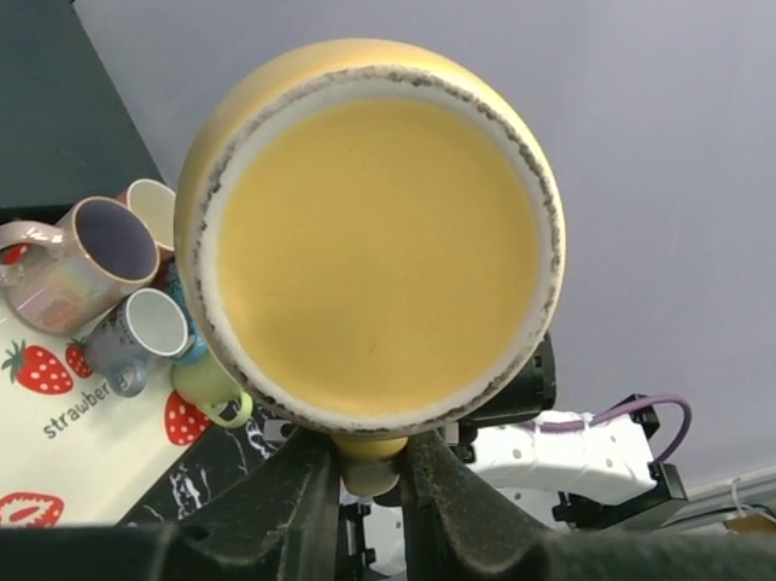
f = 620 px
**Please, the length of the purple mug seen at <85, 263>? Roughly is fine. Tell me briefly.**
Estimated 0.13m.

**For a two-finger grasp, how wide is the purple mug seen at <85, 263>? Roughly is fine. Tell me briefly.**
Roughly 0.09m.

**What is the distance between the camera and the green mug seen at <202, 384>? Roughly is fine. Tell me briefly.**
Roughly 0.65m.

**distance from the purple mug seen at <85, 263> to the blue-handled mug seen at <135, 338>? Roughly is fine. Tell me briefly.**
About 0.08m.

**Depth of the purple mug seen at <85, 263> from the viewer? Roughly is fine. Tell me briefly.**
Somewhere near 0.50m.

